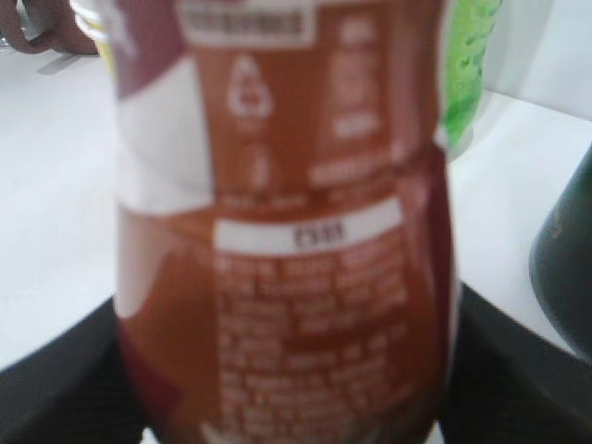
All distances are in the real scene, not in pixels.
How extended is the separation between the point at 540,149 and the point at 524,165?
1.6 centimetres

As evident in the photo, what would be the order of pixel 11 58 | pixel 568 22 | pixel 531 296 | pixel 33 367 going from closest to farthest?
pixel 33 367 < pixel 531 296 < pixel 568 22 < pixel 11 58

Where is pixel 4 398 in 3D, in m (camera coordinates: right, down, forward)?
(-0.042, 0.028, 0.065)

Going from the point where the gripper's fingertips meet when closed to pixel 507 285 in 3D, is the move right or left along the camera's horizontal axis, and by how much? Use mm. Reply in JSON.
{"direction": "right", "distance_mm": 72}

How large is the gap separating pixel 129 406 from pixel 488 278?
0.394ft

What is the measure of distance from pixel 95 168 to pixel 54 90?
95 millimetres

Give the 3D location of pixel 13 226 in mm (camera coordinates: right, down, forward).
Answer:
(-117, 9, 188)

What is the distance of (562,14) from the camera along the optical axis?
22.5 cm

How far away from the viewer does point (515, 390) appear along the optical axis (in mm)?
72

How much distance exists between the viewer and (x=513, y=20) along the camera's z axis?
0.787 feet

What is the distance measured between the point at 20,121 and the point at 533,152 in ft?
0.86

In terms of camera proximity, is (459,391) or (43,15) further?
(43,15)

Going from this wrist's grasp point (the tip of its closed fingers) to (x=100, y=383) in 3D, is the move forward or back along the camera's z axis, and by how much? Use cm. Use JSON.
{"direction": "back", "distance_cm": 4.2}

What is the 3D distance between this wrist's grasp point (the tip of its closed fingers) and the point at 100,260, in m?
0.09

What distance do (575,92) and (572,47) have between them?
0.074ft

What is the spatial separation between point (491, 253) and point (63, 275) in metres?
0.16

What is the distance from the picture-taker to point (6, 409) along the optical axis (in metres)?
0.06

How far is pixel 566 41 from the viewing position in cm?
22.9

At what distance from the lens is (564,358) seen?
77 millimetres

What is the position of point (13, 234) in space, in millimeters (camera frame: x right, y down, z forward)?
(-114, 12, 184)

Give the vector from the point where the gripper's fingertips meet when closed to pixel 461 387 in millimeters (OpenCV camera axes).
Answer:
(35, 12, -28)

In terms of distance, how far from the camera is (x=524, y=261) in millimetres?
163

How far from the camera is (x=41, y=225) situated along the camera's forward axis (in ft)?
0.61

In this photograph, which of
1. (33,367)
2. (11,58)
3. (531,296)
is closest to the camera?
(33,367)

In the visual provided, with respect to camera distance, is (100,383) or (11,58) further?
(11,58)

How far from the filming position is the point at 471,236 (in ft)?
0.56
